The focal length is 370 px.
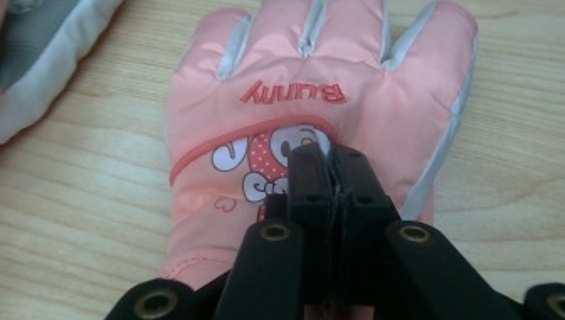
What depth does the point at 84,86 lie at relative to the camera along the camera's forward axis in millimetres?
164

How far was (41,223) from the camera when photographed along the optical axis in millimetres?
136

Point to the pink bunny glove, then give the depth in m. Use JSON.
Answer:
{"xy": [318, 127], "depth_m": 0.112}

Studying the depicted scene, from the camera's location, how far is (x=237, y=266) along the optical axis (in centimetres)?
6.2

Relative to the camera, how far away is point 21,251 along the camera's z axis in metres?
0.13

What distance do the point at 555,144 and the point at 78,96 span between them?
210 mm

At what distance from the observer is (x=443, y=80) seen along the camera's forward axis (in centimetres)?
12.4

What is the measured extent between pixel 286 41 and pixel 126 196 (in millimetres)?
85

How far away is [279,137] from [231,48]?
0.05 m

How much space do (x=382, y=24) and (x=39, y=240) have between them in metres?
0.15

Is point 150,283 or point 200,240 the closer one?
point 150,283

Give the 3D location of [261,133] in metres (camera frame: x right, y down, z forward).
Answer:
(-0.006, -0.008, 0.113)

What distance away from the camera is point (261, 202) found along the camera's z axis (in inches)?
4.19

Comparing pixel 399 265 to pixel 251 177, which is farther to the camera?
pixel 251 177

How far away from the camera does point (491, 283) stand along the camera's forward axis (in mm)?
131

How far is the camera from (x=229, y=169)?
0.11m

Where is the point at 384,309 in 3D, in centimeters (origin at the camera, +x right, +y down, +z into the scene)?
(2.1, 3.1, 7.5)
